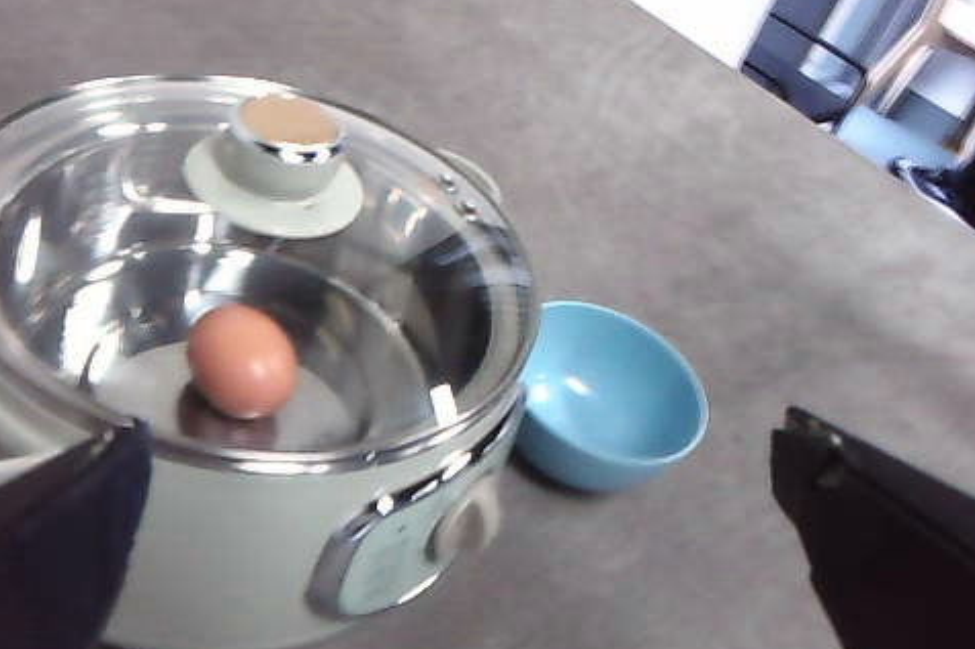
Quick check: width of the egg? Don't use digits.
Five centimetres.
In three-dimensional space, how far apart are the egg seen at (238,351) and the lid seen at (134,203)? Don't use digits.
Nine centimetres.
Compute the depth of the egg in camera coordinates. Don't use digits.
Forty centimetres.
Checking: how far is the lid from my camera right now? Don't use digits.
Forty-three centimetres.
